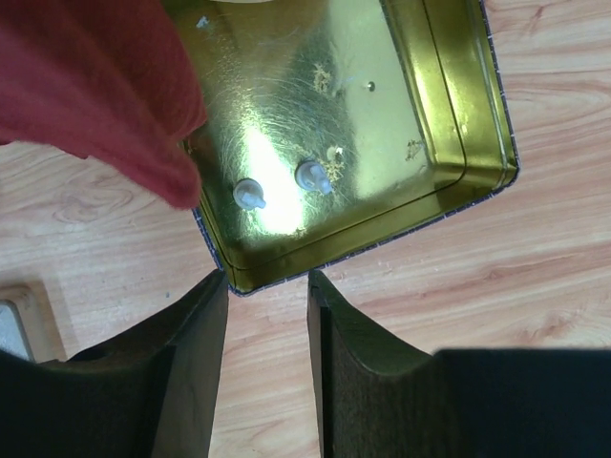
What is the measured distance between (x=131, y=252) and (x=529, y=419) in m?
0.244

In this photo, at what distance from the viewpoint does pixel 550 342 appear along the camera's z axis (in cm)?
32.4

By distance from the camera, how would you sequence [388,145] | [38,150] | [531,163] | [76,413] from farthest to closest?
1. [531,163]
2. [388,145]
3. [38,150]
4. [76,413]

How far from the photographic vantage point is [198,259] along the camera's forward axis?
25.2 cm

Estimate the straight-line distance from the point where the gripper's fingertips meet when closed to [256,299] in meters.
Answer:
0.121

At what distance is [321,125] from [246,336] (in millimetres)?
143

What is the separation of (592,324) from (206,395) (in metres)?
0.337

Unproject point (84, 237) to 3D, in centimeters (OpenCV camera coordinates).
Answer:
(-13.1, 0.5, 23.5)

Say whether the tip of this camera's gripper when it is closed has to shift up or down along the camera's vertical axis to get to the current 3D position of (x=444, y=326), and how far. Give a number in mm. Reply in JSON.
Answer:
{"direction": "down", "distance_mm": 52}

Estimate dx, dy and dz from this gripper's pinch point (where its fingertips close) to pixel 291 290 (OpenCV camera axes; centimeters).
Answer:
(0.5, 2.2, 12.1)

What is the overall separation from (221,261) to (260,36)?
0.427ft

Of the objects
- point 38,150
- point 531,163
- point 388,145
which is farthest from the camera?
point 531,163

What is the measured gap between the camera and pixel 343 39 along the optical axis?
9.58 inches

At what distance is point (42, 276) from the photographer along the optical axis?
0.766ft

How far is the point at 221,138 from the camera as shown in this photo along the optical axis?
0.784ft

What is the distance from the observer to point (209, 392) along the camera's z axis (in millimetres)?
107

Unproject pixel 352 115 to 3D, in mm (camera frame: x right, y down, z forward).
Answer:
(29, -70, 253)

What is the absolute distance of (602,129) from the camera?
298 millimetres

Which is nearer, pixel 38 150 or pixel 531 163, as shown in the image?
pixel 38 150

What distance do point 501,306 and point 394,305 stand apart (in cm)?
8.4

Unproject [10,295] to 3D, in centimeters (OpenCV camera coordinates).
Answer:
(-16.5, 3.7, 21.9)

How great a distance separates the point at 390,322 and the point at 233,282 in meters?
0.127

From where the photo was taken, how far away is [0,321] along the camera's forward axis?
8.25 inches

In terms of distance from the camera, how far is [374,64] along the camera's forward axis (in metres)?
0.250

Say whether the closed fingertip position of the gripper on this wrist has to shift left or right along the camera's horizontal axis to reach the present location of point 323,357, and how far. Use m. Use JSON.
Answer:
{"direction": "right", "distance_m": 0.018}

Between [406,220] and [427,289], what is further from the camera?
[427,289]
